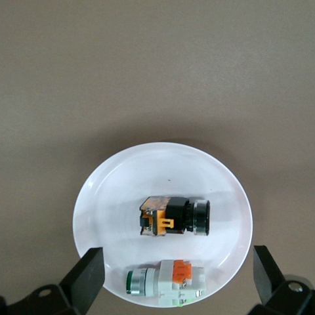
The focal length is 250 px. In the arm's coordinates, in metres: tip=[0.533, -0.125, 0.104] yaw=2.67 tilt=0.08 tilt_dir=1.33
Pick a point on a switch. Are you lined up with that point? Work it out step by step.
Switch: pixel (174, 216)
Spot straight below the gripper: (181, 203)
Error right in the picture ≈ -0.006 m
Error up in the picture ≈ -0.010 m
Picture right, in the arm's axes = (cos(yaw), sin(yaw)) = (cos(2.67), sin(2.67)) = (-0.891, 0.454)
Picture up, in the arm's axes = (-sin(yaw), cos(yaw)) = (-0.454, -0.891)
Move = error right · picture right + error up · picture up = -0.006 · (-0.891, 0.454) + (-0.010) · (-0.454, -0.891) = (0.010, 0.006) m
Goal = tip + move = (0.533, -0.125) + (0.010, 0.006) = (0.543, -0.119) m
Length of the move = √(0.010² + 0.006²) = 0.012 m
Lined up (within 0.02 m)? 0.012 < 0.02, so yes
